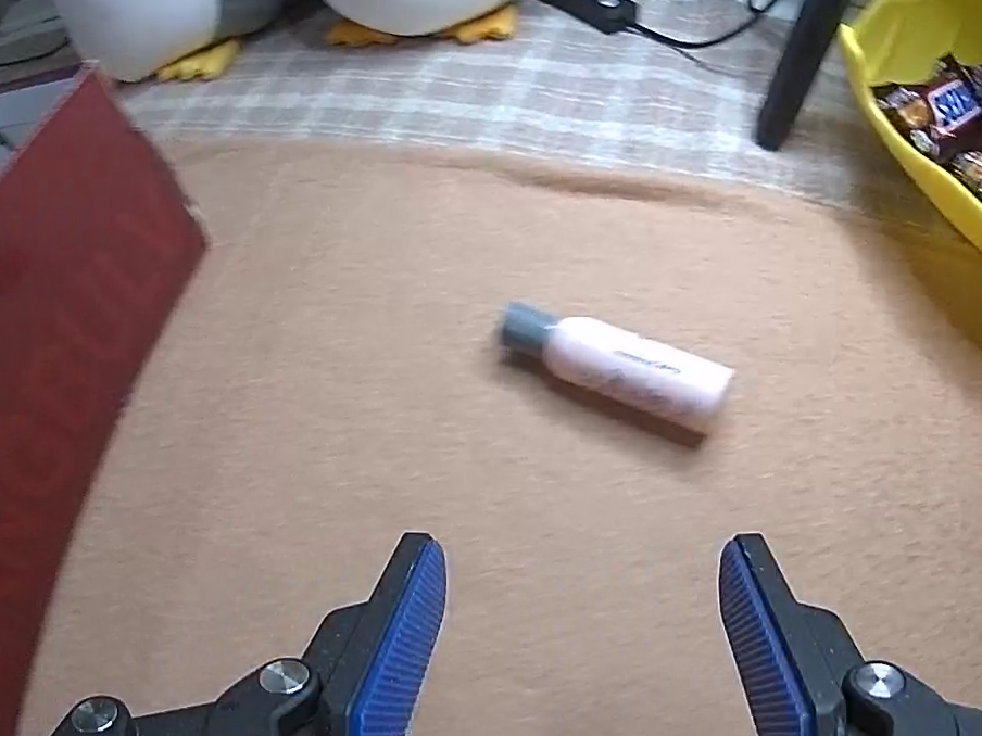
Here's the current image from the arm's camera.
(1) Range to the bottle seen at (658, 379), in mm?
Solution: 190
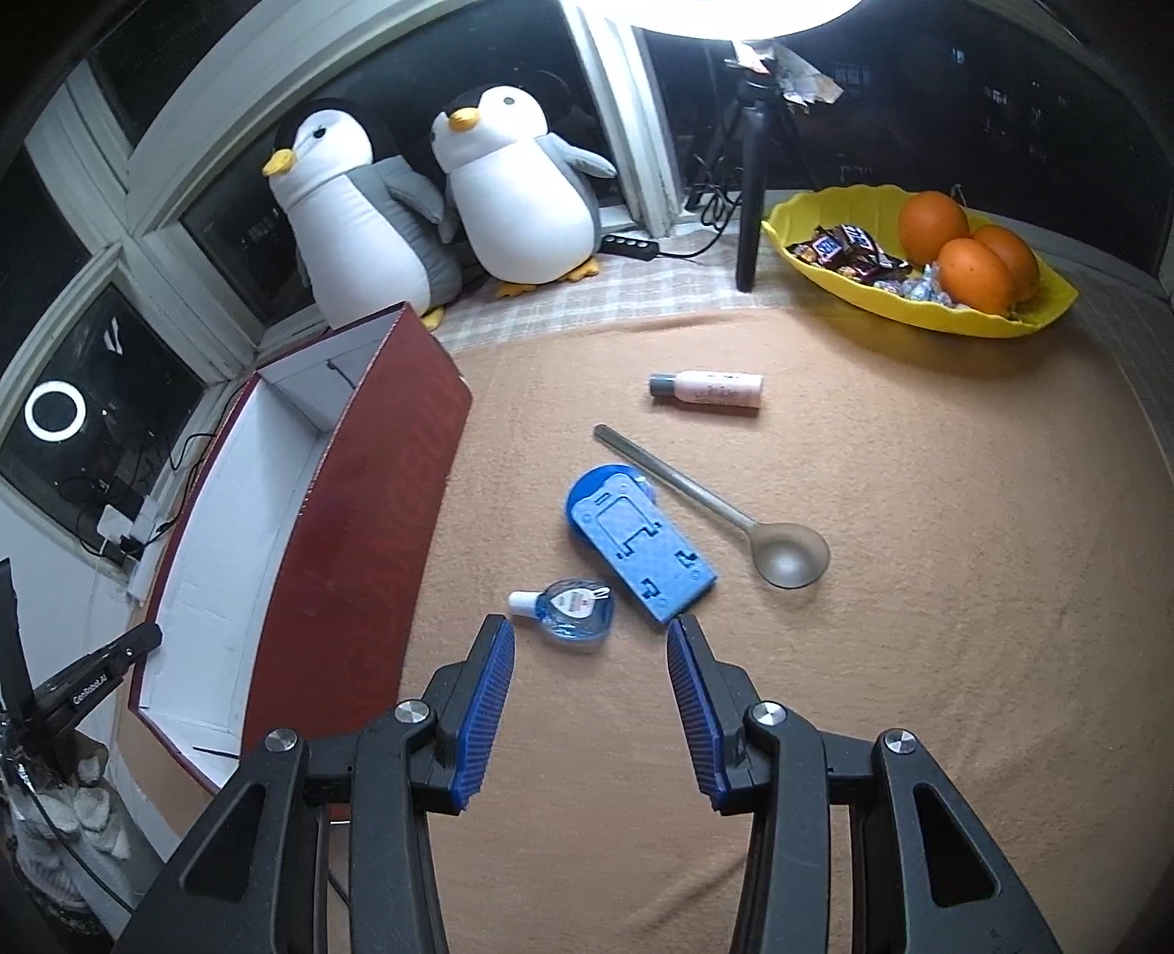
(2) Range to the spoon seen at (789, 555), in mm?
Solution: 205
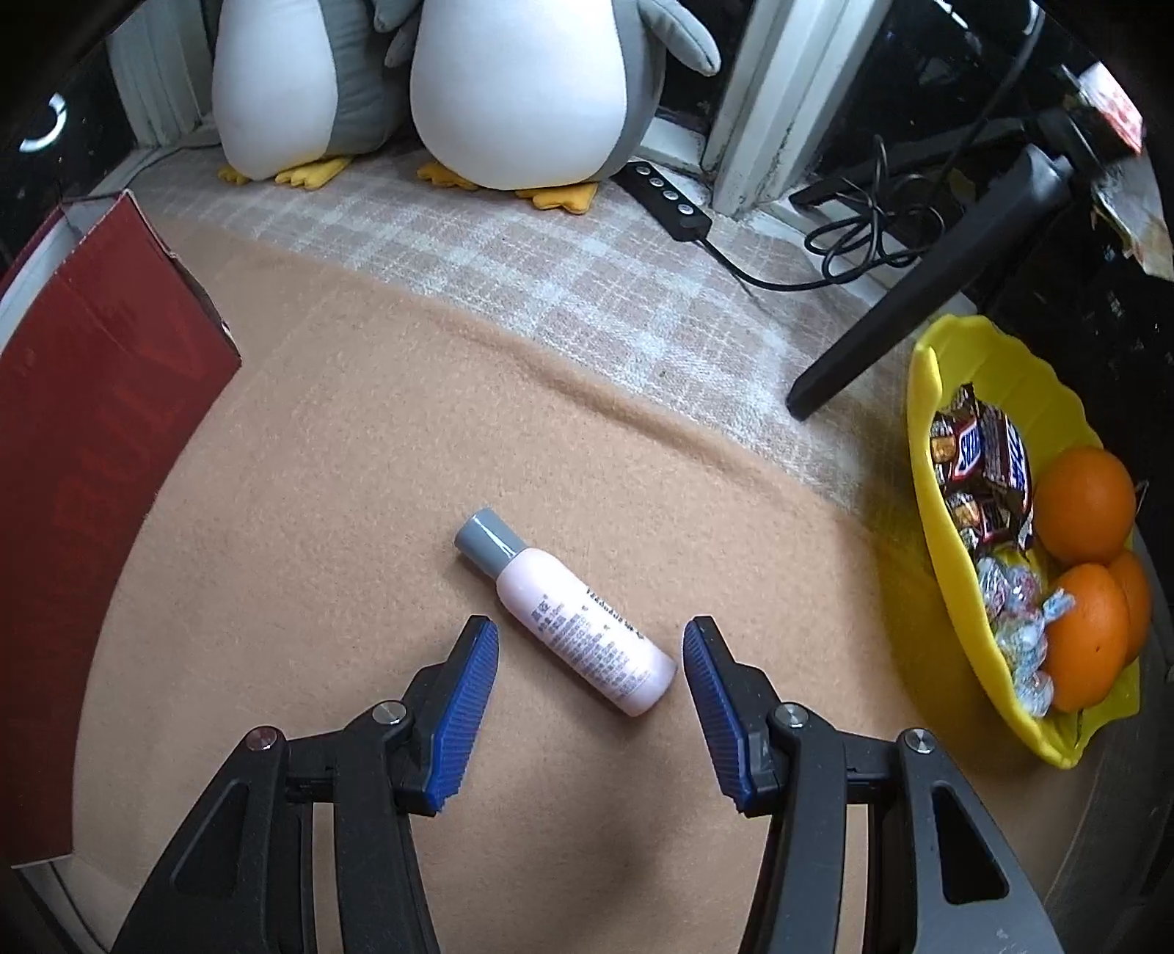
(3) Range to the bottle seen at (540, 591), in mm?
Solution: 120
